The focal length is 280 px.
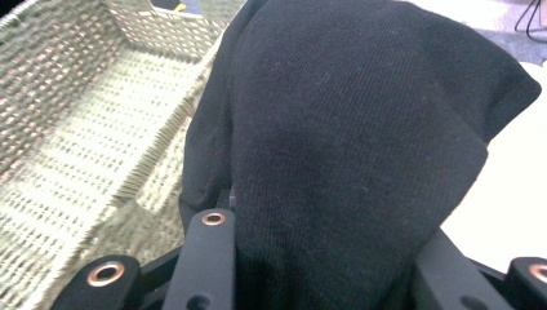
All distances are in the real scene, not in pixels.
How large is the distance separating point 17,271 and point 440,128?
0.379 meters

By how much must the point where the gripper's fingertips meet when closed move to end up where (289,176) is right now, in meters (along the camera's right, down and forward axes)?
(-0.005, -0.002, -0.048)

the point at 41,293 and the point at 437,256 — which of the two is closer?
the point at 437,256

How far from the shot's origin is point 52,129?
0.364m

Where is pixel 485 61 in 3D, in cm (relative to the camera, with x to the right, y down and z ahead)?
(5.3, -2.3, 6.9)

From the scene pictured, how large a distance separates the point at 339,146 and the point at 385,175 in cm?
1.1

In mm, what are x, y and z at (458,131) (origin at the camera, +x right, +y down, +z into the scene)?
(41, -5, 62)

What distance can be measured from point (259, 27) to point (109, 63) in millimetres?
423

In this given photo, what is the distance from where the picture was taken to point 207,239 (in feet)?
0.231

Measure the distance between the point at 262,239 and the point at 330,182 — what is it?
2.0cm

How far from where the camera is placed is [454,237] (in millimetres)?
247

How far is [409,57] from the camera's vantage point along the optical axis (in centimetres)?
6.8

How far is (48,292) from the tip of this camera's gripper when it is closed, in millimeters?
150

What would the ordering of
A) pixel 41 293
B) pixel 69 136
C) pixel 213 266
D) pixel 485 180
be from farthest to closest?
pixel 69 136, pixel 485 180, pixel 41 293, pixel 213 266

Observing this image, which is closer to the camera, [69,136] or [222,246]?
[222,246]

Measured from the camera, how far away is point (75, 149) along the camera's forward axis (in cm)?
34.5

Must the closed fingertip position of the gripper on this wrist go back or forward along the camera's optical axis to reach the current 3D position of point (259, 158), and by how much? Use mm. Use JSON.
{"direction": "back", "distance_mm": 45}

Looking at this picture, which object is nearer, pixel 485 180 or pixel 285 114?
pixel 285 114

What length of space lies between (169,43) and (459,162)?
41.9 centimetres

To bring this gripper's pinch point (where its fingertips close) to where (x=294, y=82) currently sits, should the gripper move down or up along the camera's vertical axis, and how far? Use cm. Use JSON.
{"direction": "up", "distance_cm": 2.5}

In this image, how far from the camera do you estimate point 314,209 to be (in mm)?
62

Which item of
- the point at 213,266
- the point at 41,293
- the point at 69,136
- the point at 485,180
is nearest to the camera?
the point at 213,266

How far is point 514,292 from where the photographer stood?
6.4cm

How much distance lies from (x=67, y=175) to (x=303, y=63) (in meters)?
0.360

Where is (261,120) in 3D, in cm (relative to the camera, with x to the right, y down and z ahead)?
(-0.3, -0.8, 7.0)

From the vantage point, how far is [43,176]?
331 mm

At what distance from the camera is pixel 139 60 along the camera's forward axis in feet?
1.361
